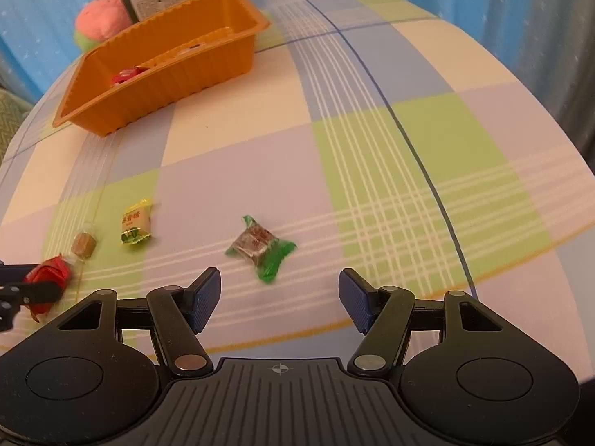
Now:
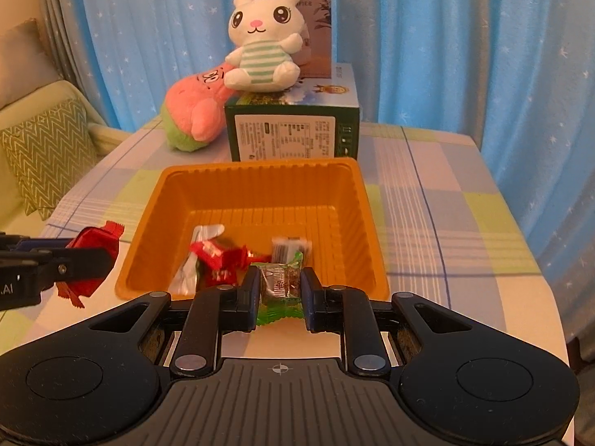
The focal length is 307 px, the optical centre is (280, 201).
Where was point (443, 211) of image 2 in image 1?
[329, 5]
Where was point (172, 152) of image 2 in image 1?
hidden
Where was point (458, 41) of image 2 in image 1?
out of view
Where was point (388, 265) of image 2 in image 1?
[283, 40]
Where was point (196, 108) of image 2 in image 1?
[101, 17]
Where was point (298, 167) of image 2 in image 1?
[186, 5]
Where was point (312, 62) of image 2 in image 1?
out of view
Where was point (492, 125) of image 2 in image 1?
out of view
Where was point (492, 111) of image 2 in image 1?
out of view
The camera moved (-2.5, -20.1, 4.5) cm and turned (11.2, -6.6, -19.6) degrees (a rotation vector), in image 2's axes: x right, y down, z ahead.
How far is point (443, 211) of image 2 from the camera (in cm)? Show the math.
Match in image 1: (329, 5)
Lens distortion: too large to triangulate
Depth by eye: about 41.9 cm
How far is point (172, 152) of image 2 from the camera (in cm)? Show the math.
Match in image 1: hidden, so can't triangulate
Depth by eye: about 59.6 cm
